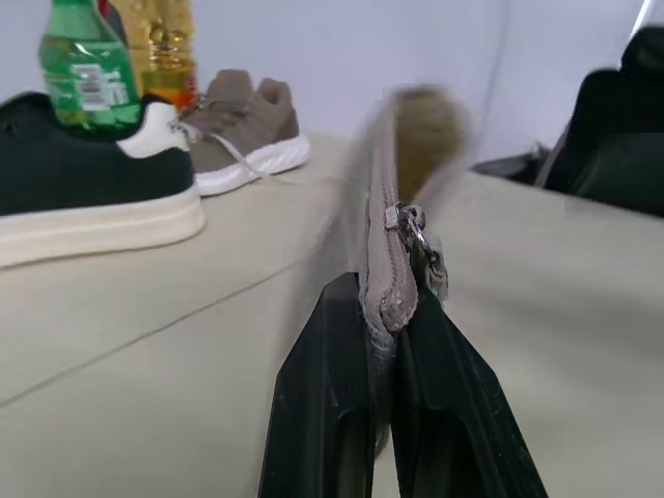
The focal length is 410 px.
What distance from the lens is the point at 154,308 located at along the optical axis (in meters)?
0.255

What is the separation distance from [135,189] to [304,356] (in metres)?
0.283

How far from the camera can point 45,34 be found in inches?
10.71

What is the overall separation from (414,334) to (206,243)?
0.297 m

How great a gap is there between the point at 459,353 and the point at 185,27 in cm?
52.6

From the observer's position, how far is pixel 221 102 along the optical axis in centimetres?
43.9

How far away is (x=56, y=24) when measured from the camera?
0.882ft

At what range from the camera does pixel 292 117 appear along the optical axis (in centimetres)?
51.8

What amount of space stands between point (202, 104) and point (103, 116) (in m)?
0.182

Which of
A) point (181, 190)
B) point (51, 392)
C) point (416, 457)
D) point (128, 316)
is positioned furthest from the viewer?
point (181, 190)

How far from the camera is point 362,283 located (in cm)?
7.6

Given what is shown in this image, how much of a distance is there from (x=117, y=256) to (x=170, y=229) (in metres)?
0.043

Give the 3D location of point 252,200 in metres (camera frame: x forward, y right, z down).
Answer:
(0.431, -0.083, -0.053)

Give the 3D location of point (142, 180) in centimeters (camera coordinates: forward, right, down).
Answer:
(30.3, -14.0, -5.3)

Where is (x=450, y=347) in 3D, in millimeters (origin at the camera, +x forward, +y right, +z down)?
(65, 19, 15)

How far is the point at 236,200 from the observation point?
427mm

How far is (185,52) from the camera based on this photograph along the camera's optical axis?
473 mm

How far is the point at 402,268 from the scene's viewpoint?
7.3 centimetres

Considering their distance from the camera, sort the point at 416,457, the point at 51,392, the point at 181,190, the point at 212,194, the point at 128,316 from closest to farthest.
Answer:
1. the point at 416,457
2. the point at 51,392
3. the point at 128,316
4. the point at 181,190
5. the point at 212,194

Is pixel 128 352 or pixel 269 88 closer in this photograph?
pixel 128 352

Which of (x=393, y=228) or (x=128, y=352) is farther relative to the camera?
(x=128, y=352)

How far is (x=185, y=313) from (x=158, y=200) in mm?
107

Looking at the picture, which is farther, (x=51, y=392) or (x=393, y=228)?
(x=51, y=392)
